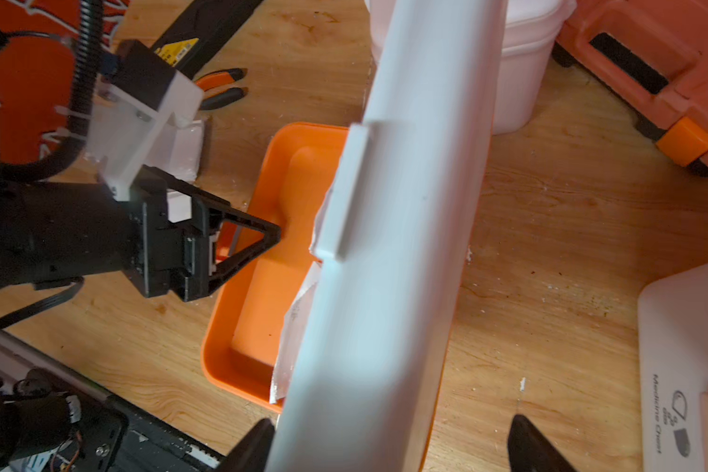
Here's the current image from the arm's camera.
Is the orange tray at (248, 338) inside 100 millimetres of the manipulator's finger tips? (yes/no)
no
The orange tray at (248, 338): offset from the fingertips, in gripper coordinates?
140 millimetres left, 112 millimetres down, 172 millimetres forward
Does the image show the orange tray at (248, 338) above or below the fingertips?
above
